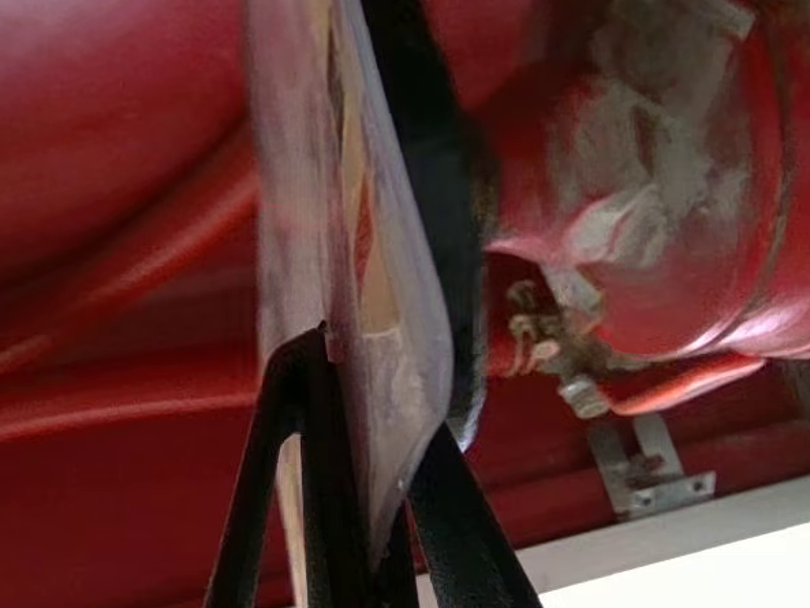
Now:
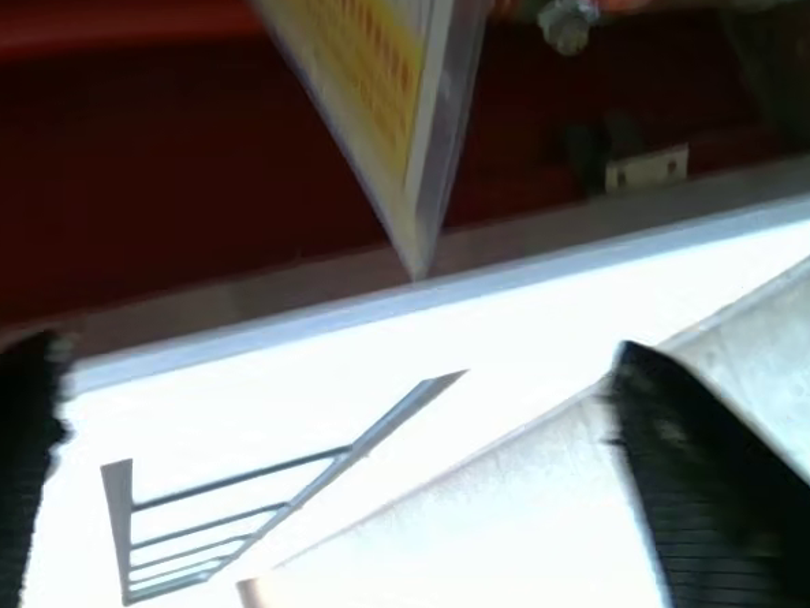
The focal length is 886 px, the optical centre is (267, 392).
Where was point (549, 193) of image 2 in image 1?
[574, 507]
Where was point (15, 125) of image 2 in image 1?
[64, 458]
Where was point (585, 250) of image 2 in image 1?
[606, 571]
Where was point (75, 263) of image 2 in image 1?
[113, 595]
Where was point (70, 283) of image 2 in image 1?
out of view
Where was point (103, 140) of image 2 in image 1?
[144, 471]
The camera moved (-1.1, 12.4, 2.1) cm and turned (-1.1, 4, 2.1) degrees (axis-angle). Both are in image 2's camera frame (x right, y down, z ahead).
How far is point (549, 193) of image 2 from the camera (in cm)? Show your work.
Match in image 1: (574, 507)
Lens distortion: small
Corrected for the turn = (574, 507) rotated by (1.1, -4, -2.1) degrees = (509, 478)
Parallax in y = 478 - 193 = 285 px
Pixels from centre = 478 - 392 = 86 px
Depth = (focal length · move down - pixels from centre · move ahead) / parallax = (886 · 12.4 - 86 · 2.1) / 285 = (10986.4 - 180.6) / 285 = 10805.8 / 285 = 37.9 cm
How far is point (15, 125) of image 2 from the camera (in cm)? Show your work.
Match in image 1: (64, 458)
Lens distortion: small
Corrected for the turn = (64, 458) rotated by (1.1, -4, -2.1) degrees = (0, 451)
Parallax in y = 451 - 125 = 326 px
Pixels from centre = 451 - 392 = 59 px
Depth = (focal length · move down - pixels from centre · move ahead) / parallax = (886 · 12.4 - 59 · 2.1) / 326 = (10986.4 - 123.9) / 326 = 10862.5 / 326 = 33.3 cm
